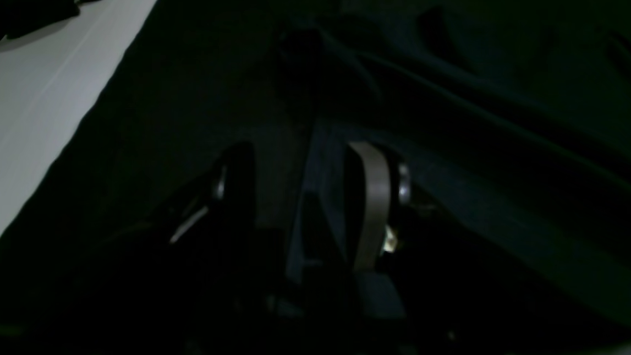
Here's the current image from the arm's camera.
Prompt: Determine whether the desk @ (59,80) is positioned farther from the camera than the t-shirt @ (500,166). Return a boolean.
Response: True

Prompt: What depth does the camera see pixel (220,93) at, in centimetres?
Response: 23.2 centimetres from the camera.

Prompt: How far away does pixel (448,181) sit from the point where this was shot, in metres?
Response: 0.202 metres or so.

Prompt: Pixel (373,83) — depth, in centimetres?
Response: It's about 21.5 centimetres away.

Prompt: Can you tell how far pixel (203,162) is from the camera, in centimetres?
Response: It's 19.6 centimetres away.

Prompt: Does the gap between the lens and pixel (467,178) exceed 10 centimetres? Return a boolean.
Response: True

